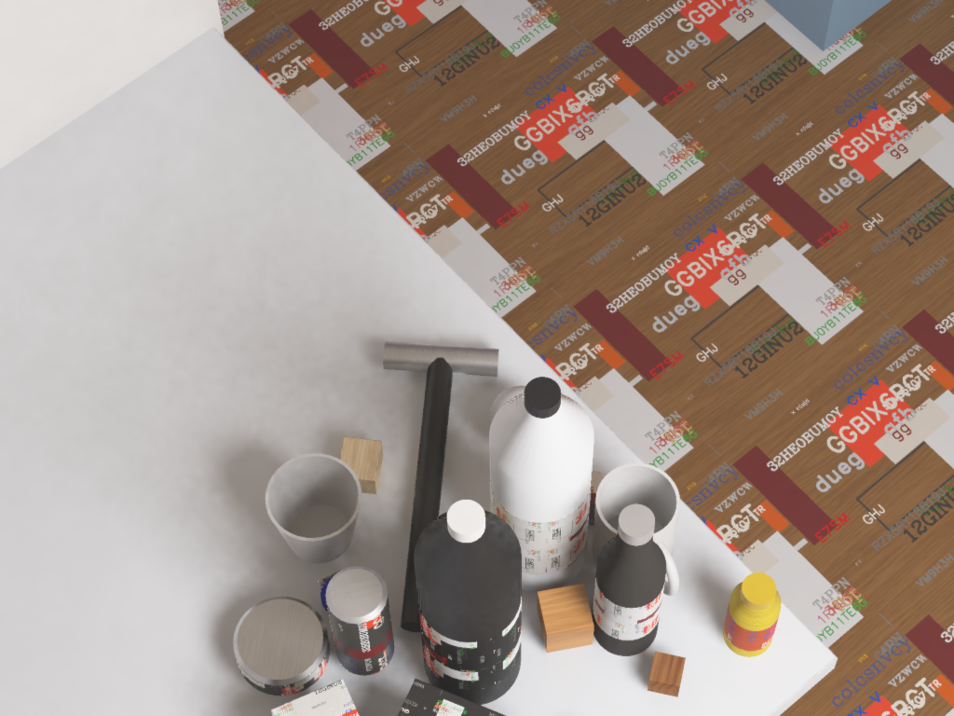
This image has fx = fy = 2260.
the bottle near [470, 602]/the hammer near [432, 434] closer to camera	The bottle.
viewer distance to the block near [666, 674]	2.01 meters.
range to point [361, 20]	3.31 meters.
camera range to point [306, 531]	2.10 meters.
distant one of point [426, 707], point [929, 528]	Point [929, 528].
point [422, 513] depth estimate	2.09 meters.
